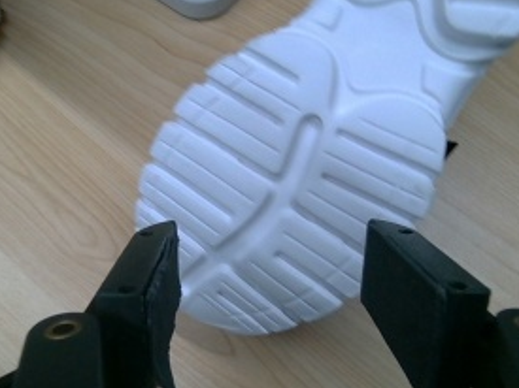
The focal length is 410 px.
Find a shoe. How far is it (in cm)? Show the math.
Location: (297, 153)
Opposite edges: (233, 55), (433, 191)
Apparent size = sqrt((433 - 233)^2 + (191 - 55)^2) = 242 px
Actual size ≈ 8.4 cm
Distance = focal length * actual size / apparent size = 410 * 8.4 / 242 = 14.2 cm
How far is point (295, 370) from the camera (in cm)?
19.6
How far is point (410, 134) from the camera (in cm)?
13.8
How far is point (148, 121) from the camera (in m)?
0.233
